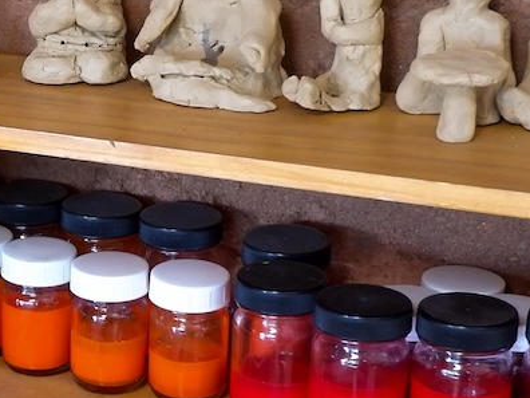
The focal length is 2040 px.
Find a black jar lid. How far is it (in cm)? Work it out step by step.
Location: (467, 322)
Edges: (416, 318), (529, 319)
Size in pixels = √((529 − 416)² + (319 − 318)²) = 113 px
Physical size ≈ 5.6 cm
Depth = focal length × physical size ÷ size in pixels = 2040 × 5.6 ÷ 113 = 101.1 cm
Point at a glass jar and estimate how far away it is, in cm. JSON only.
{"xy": [359, 375], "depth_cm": 104.3}
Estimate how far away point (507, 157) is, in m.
0.999
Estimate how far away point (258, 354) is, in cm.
107.7
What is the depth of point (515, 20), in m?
1.072
